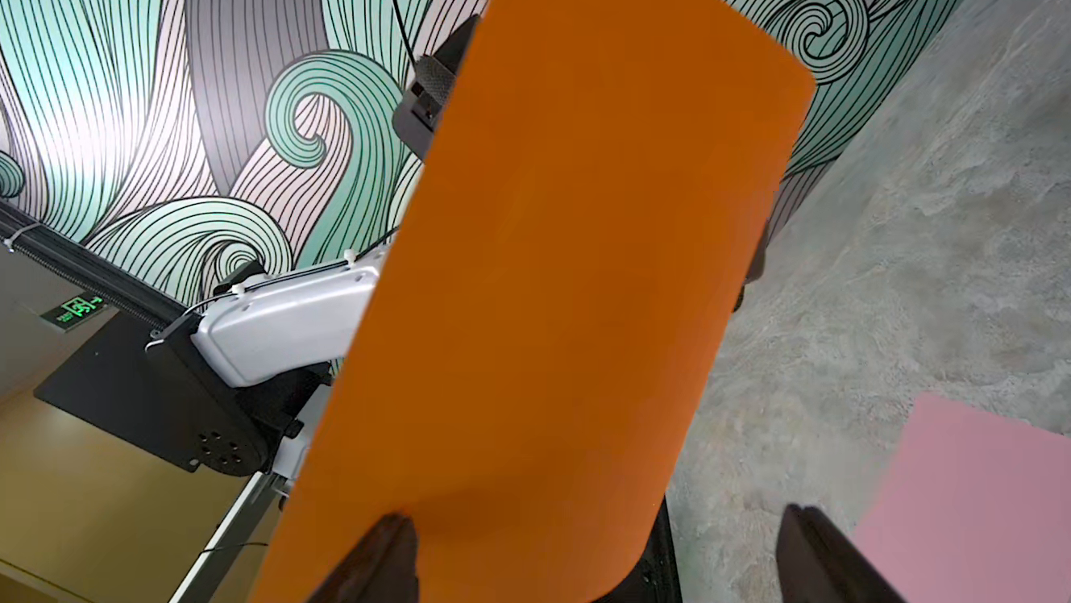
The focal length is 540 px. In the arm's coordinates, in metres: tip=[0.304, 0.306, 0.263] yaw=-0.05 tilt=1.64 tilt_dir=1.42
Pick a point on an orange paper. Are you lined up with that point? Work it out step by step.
Orange paper: pixel (575, 221)
Going straight down, the gripper lands: below the image
Error right in the image ≈ 0.039 m
Error up in the image ≈ 0.015 m
Image right, in the arm's axes = (cos(yaw), sin(yaw)) = (cos(-0.05), sin(-0.05)) = (0.999, -0.050)
Image up, in the arm's axes = (-sin(yaw), cos(yaw)) = (0.050, 0.999)
Move = error right · image right + error up · image up = 0.039 · (0.999, -0.050) + 0.015 · (0.050, 0.999) = (0.040, 0.013) m
New position = tip + move = (0.304, 0.306) + (0.040, 0.013) = (0.344, 0.319) m
Distance to move = √(0.040² + 0.013²) = 0.042 m
Lined up (within 0.02 m)? 0.042 ≥ 0.02, so no
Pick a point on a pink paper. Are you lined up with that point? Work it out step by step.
Pink paper: pixel (978, 526)
Going straight down, the gripper lands: below the image
Error right in the image ≈ -0.013 m
Error up in the image ≈ 0.160 m
Image right, in the arm's axes = (cos(yaw), sin(yaw)) = (cos(-0.05), sin(-0.05)) = (0.999, -0.050)
Image up, in the arm's axes = (-sin(yaw), cos(yaw)) = (0.050, 0.999)
Move = error right · image right + error up · image up = -0.013 · (0.999, -0.050) + 0.160 · (0.050, 0.999) = (-0.005, 0.160) m
New position = tip + move = (0.304, 0.306) + (-0.005, 0.160) = (0.299, 0.466) m
Distance to move = √((-0.005)² + 0.160²) = 0.160 m
Lined up (within 0.02 m)? 0.160 ≥ 0.02, so no
